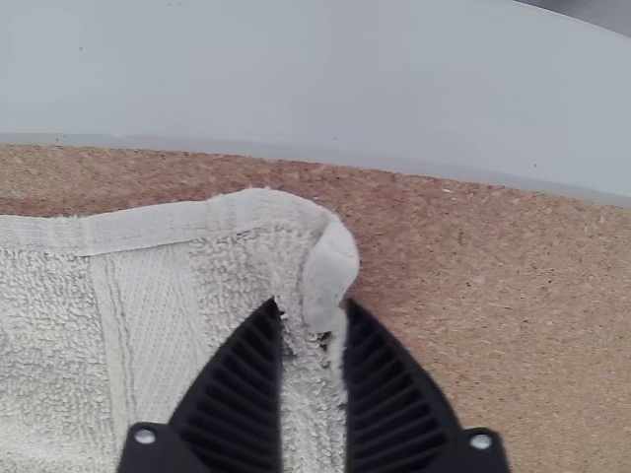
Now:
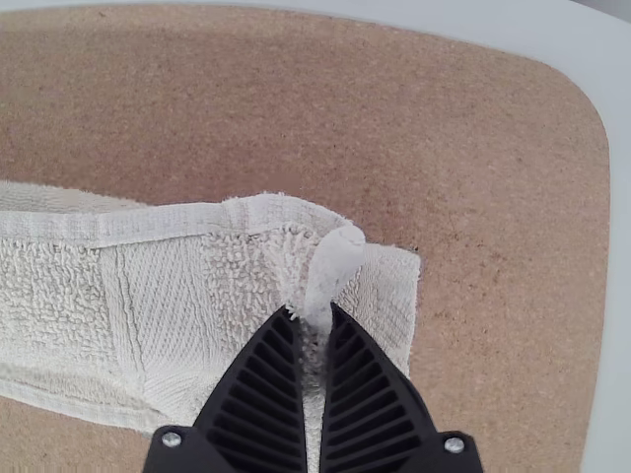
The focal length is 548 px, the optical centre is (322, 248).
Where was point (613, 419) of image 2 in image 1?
out of view
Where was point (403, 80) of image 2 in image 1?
[526, 313]
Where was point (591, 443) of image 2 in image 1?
out of view
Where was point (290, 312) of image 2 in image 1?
moved
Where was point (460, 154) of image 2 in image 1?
[590, 424]
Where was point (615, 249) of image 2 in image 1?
out of view
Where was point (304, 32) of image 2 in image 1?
[341, 218]
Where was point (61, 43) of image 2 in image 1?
out of view
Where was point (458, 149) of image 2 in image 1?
[589, 417]
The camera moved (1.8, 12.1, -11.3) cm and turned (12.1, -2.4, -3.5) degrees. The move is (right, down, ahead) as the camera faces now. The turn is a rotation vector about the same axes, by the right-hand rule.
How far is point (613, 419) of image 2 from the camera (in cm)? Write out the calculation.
In image 1: out of view, so can't triangulate
Estimated depth ≈ 20.3 cm
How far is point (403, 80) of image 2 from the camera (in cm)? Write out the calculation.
In image 1: (526, 313)
Lens distortion: too large to triangulate
Estimated depth ≈ 23.1 cm
